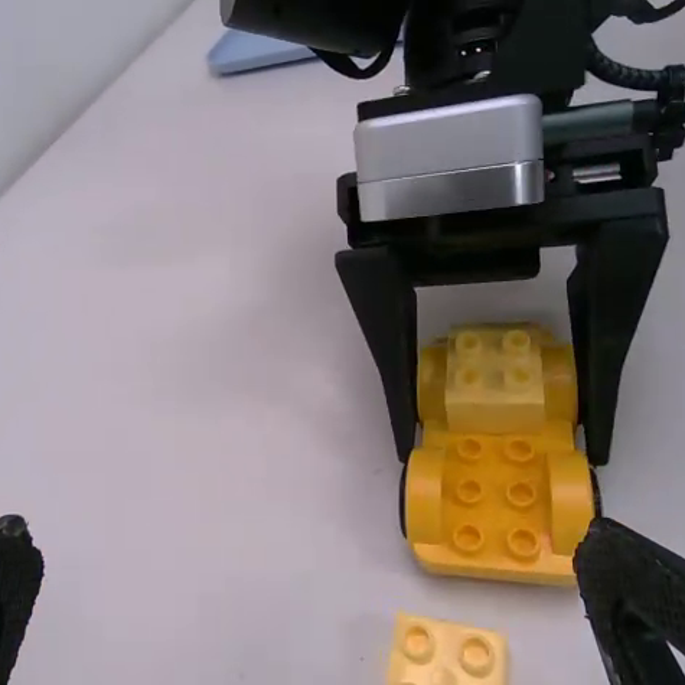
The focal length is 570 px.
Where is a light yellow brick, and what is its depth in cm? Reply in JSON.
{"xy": [493, 382], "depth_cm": 19.2}
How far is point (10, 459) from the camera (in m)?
0.285
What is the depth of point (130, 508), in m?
0.245
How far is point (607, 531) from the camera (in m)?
0.087
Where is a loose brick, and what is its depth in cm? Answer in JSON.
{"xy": [442, 653], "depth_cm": 15.8}
